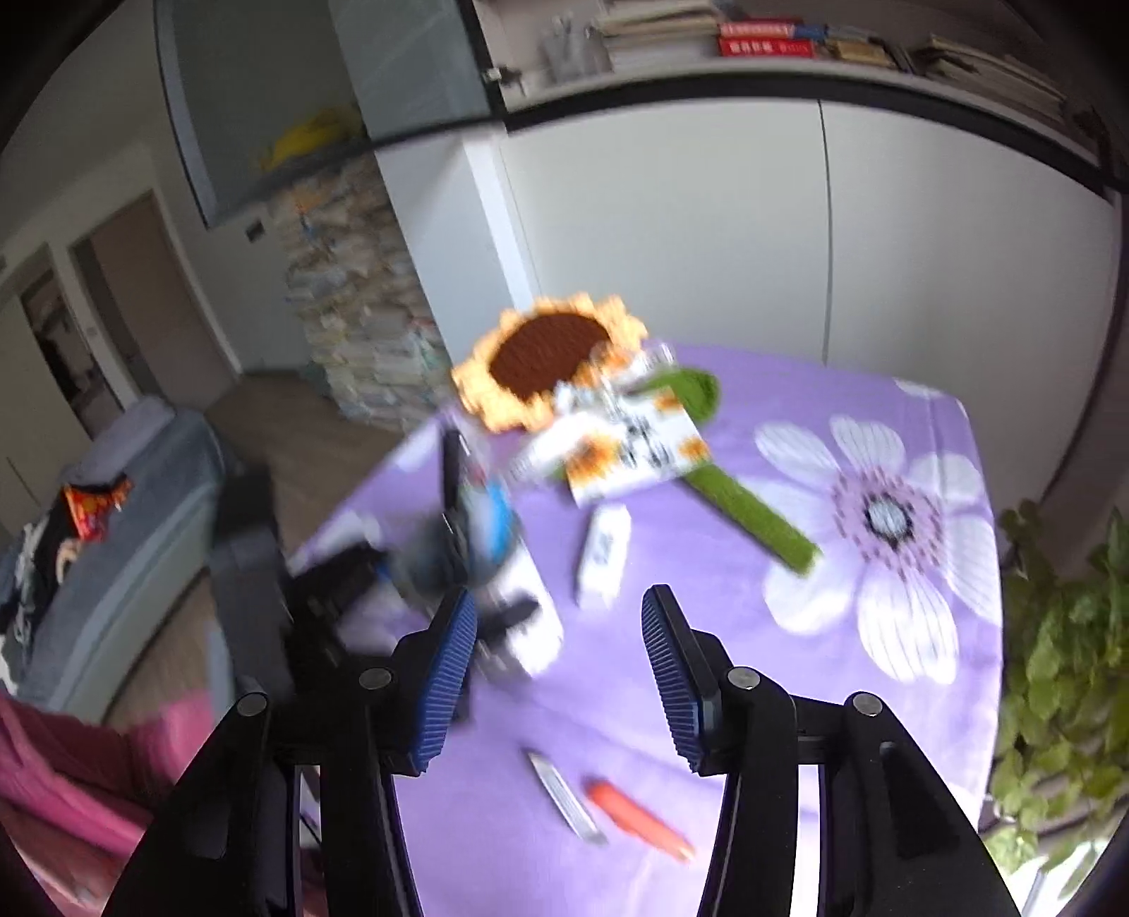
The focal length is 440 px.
Input: At what distance from the camera does the white eraser at [609, 530] appear in cm? No need to be exact. Reply in plain English.
Output: Close to 30 centimetres.
Input: How wide is the white eraser at [609, 530], for grasping purposes in cm? No need to be exact. Reply in plain English.
Output: Around 3 centimetres, I'd say.
Input: How far is the orange handle from where the picture was taken in cm? No need to be exact. Reply in plain English.
Output: I'd estimate 18 centimetres.
